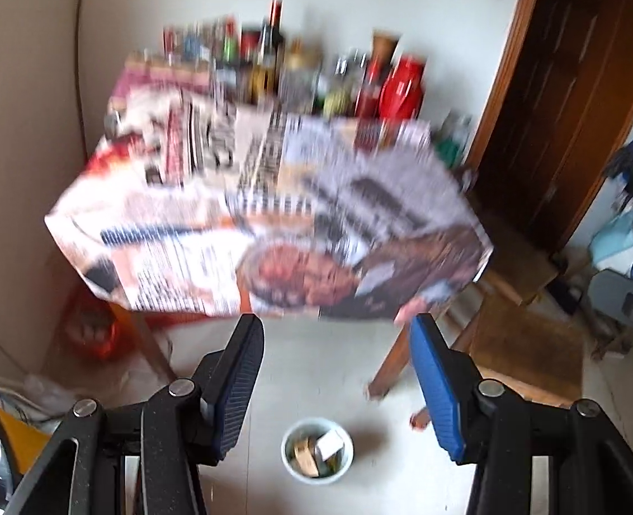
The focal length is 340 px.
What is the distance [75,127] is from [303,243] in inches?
43.08

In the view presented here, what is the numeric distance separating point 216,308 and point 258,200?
0.719ft

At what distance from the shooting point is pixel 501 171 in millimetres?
1985

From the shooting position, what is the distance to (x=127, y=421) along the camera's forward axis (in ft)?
0.242

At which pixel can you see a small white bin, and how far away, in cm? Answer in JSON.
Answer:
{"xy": [320, 477], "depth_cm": 75.5}

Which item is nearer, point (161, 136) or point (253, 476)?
point (161, 136)

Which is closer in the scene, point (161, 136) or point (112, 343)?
point (161, 136)

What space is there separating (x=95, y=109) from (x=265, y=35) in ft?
2.479

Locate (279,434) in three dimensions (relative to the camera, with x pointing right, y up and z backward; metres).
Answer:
(-0.117, -0.539, -0.948)

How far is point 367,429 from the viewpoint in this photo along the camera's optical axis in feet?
3.230

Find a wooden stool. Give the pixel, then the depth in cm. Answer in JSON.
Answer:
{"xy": [520, 350], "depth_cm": 70.7}

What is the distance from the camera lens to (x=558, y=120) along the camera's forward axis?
1.450m

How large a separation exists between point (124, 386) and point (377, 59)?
1246 millimetres

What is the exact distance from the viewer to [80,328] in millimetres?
914

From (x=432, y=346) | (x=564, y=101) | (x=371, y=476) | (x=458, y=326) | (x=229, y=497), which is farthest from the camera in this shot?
(x=564, y=101)

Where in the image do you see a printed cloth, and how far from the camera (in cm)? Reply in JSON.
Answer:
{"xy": [270, 210], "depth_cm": 53.9}

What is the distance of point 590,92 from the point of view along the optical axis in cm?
119.1

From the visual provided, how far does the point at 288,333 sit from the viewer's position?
120.3 cm

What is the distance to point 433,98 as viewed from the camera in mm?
1071

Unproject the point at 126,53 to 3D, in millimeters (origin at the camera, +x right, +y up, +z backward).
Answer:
(-671, 681, -895)
